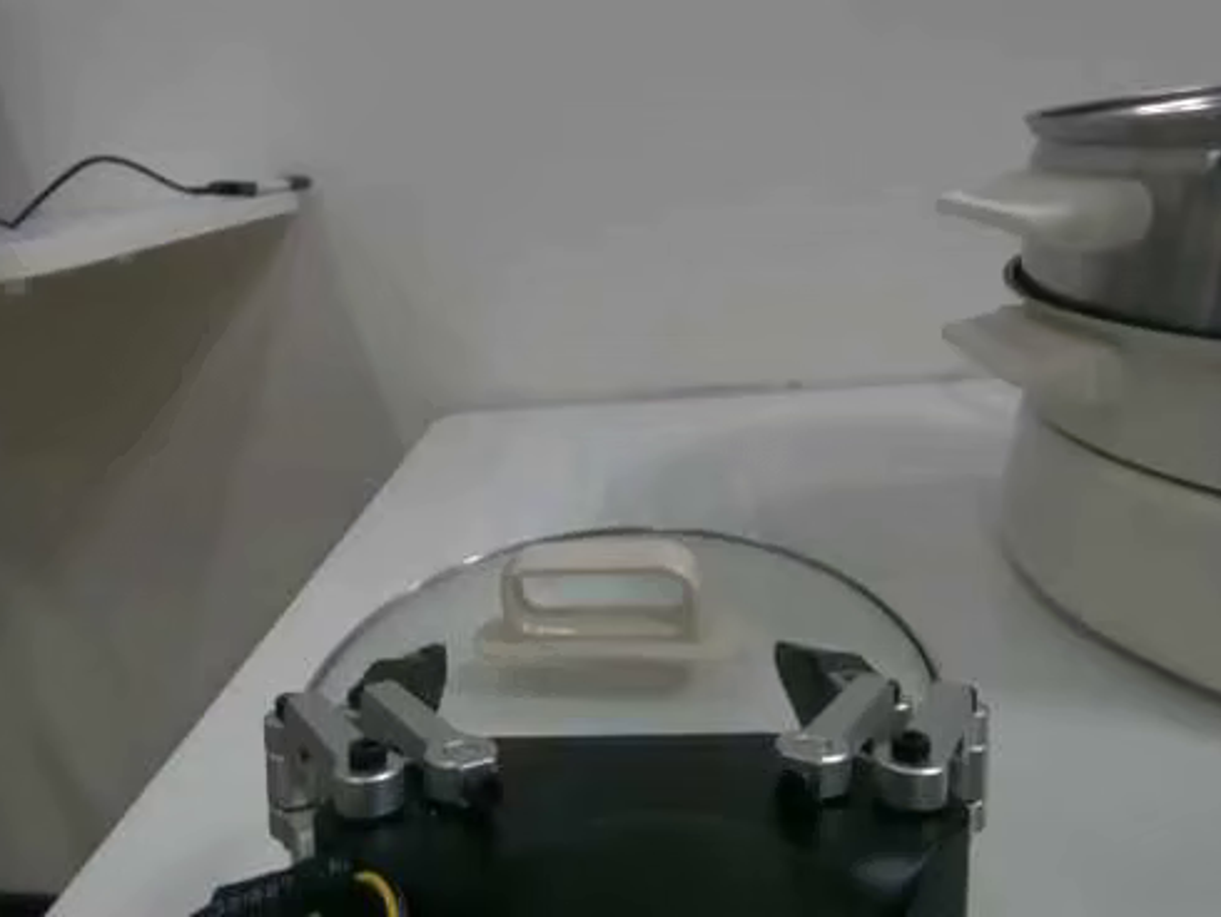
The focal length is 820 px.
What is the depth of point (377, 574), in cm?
49.6
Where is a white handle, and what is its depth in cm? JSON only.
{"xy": [1070, 210], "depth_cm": 29.5}
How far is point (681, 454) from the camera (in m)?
0.612
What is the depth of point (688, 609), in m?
0.342
